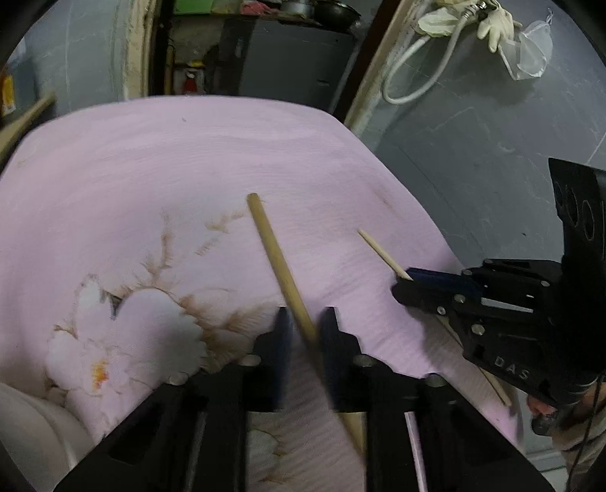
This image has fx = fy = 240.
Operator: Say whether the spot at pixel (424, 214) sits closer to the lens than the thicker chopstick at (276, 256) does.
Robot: No
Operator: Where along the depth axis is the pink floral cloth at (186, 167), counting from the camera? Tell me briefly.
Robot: Looks like 15.7 cm.
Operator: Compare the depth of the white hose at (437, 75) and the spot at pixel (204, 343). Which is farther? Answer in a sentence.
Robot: The white hose at (437, 75), it's more distant.
